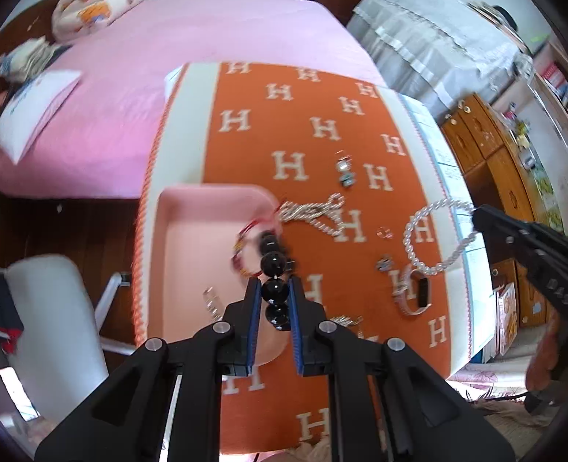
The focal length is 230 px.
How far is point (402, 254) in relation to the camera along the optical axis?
1.009 feet

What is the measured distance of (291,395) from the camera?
0.699 feet

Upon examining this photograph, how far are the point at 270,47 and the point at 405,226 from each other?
2.648ft

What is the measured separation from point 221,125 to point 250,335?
0.322 metres

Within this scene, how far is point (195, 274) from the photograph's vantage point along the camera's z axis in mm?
236

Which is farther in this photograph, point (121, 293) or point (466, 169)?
point (466, 169)

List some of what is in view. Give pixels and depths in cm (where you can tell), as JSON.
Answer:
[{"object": "black bead bracelet", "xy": [272, 270]}, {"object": "pink tray", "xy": [194, 248], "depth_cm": 24.5}, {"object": "pearl bracelet", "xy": [437, 237]}]

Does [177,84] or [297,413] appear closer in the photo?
[297,413]

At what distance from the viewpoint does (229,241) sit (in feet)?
0.843

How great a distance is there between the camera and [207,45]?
59.4 centimetres

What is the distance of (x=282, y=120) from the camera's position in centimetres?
34.1

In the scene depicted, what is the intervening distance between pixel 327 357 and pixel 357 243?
24.4 centimetres

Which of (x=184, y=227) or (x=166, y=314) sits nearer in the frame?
(x=166, y=314)

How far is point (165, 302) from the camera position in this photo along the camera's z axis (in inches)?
8.55

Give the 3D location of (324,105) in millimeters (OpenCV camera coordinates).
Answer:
(81, -241, 381)

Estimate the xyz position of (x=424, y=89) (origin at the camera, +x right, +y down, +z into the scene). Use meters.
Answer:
(0.888, -0.866, 0.993)

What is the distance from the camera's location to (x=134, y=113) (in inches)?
17.42

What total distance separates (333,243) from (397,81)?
1.599 metres
